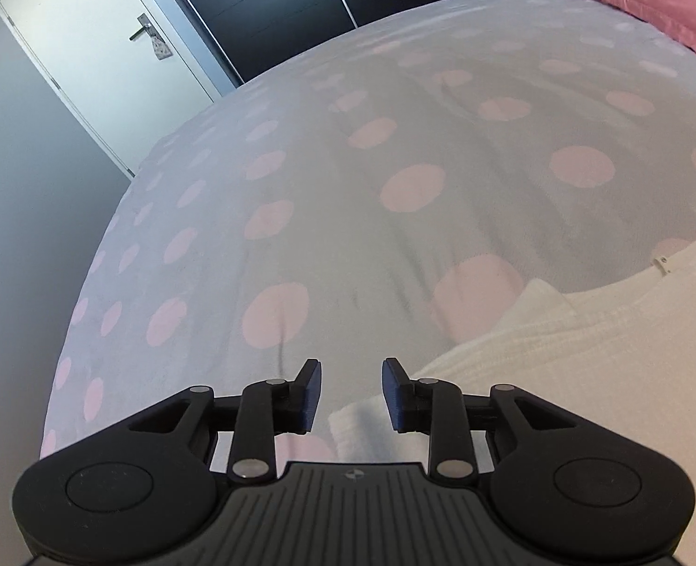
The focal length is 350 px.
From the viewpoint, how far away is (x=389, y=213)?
34.4 cm

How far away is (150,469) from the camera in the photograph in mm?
54

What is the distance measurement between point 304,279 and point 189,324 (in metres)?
0.16

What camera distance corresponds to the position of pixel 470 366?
220 mm

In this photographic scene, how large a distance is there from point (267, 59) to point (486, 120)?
1916mm

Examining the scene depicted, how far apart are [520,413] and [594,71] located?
22.70 inches

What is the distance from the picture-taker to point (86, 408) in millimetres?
385

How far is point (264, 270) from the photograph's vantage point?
0.37m

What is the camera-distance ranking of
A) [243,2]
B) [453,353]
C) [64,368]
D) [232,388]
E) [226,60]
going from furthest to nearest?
1. [226,60]
2. [243,2]
3. [64,368]
4. [232,388]
5. [453,353]

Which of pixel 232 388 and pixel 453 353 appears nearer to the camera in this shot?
pixel 453 353

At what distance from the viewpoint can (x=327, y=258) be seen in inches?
13.47

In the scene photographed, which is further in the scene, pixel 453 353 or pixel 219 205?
pixel 219 205

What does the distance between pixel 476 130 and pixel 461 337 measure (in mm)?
272

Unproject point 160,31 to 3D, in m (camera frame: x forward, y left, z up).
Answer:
(1.393, 1.082, 1.437)

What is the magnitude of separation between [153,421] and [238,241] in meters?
0.37

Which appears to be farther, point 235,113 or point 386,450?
point 235,113

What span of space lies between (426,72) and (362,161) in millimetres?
273

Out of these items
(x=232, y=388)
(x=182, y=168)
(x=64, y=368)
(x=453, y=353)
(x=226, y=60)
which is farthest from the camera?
(x=226, y=60)

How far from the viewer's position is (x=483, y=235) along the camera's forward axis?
0.28 m

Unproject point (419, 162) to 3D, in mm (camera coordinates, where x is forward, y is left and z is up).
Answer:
(376, -81, 138)

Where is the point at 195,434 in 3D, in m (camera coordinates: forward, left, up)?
(0.074, 0.037, -0.037)

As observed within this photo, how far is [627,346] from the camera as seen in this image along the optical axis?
17.7 centimetres

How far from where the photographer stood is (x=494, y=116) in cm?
37.9
